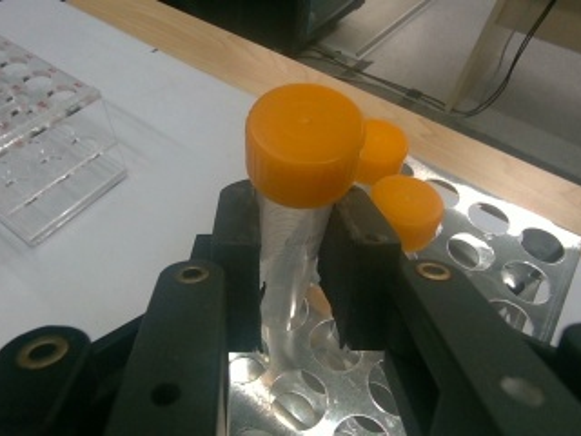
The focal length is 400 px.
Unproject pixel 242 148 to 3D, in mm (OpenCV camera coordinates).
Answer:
(-38, -55, 307)

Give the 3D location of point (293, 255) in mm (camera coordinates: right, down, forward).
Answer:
(0, 9, 93)

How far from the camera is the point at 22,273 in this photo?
22.4 cm

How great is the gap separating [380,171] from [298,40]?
62.63 inches

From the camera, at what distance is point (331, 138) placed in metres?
0.066

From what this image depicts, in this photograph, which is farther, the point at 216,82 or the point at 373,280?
the point at 216,82

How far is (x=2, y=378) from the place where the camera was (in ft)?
0.164

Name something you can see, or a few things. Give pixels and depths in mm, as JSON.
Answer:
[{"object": "metal rack", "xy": [512, 264], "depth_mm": 172}, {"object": "orange cap", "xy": [302, 144], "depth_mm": 65}]

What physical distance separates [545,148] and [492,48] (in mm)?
395

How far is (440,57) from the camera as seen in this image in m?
1.812

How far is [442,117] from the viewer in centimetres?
151.9

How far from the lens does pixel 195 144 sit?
0.304 meters

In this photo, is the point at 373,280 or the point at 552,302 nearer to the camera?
the point at 373,280

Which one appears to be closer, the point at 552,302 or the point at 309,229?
the point at 309,229

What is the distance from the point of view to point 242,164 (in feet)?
0.972

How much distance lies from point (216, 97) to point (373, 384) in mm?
280

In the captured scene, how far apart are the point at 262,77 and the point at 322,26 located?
146.7 cm

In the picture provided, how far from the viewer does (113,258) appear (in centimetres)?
23.7
